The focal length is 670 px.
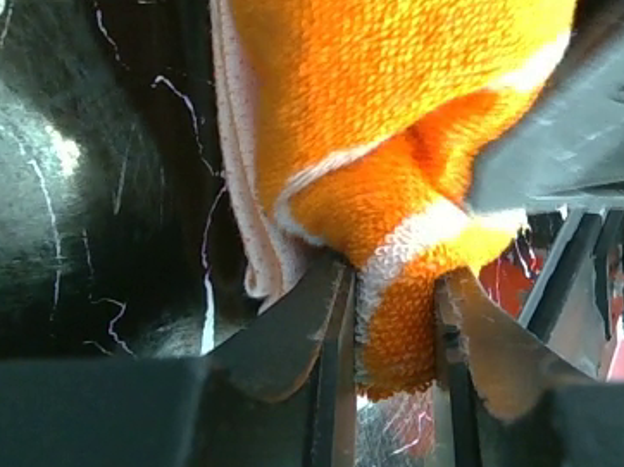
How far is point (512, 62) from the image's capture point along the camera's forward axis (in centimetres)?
10.8

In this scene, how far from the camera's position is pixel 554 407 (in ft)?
0.13

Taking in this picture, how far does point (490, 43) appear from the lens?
106 mm

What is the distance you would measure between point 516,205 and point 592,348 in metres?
0.33

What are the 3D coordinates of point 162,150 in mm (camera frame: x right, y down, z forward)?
(-27, -16, 129)

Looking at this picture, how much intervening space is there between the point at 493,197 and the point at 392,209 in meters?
0.02

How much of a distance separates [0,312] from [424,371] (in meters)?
0.07

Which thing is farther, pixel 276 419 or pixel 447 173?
pixel 447 173

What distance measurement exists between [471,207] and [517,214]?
0.01 metres

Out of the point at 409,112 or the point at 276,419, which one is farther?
the point at 409,112

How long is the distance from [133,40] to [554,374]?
8.9 centimetres

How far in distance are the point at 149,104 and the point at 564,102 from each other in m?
0.08

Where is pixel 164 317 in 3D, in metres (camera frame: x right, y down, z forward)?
(-0.027, 0.016, 0.134)

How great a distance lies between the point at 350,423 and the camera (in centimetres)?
12.2

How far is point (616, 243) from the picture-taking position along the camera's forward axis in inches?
16.78

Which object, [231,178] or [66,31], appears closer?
[66,31]

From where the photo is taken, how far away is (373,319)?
122mm

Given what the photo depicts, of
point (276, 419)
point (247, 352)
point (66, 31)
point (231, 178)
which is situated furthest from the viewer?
point (231, 178)

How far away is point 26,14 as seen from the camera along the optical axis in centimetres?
10.5

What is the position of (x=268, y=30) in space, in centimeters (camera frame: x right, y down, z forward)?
(-0.7, -3.3, 10.9)

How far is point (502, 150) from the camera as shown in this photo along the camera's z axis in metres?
0.12

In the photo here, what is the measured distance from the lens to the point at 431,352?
12.6 cm

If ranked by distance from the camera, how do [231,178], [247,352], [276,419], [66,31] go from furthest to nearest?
1. [231,178]
2. [66,31]
3. [247,352]
4. [276,419]
